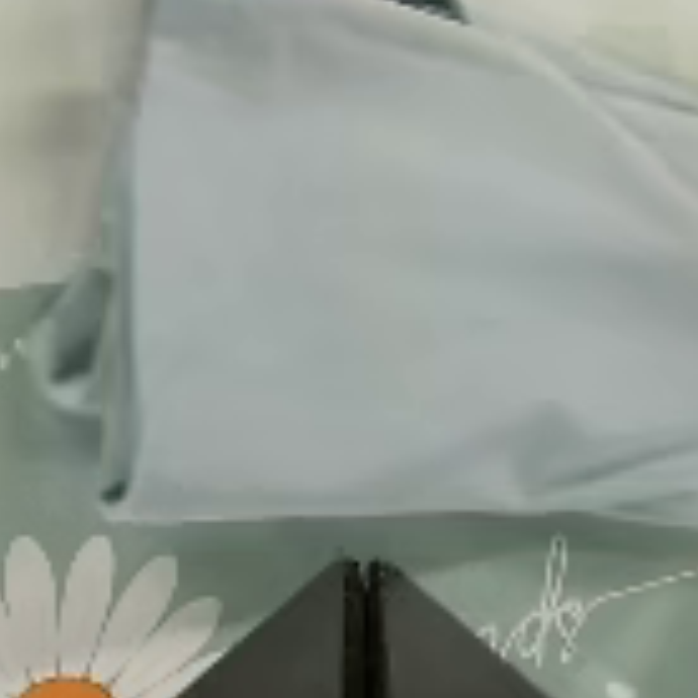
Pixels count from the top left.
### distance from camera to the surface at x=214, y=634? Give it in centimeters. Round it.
37cm

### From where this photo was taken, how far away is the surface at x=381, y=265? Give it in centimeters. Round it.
41cm

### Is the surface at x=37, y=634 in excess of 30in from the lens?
no

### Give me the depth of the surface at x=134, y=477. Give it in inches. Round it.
14in

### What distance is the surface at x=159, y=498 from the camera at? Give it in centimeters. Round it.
37cm

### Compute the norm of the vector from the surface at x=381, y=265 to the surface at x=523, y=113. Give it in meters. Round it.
0.08m

